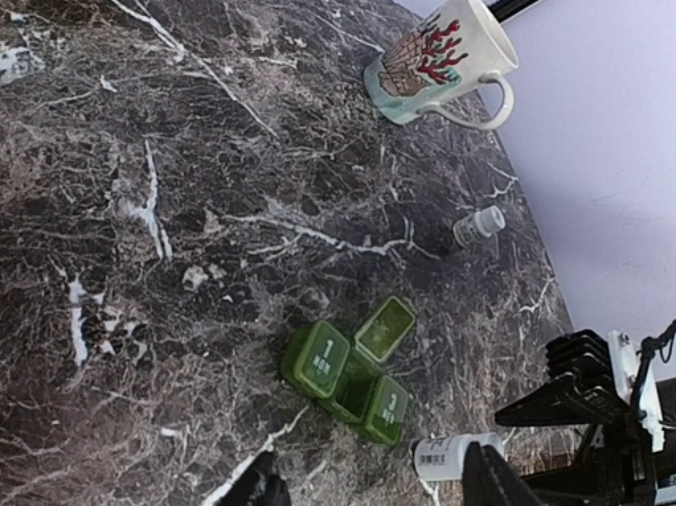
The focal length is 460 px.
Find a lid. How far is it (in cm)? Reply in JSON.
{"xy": [382, 332], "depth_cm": 27.9}
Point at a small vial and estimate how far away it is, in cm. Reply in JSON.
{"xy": [479, 226], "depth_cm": 44.9}
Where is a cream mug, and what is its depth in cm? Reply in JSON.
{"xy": [459, 49], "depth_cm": 37.9}
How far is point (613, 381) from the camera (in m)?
0.18
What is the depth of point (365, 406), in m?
0.26
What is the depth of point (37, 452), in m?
0.14
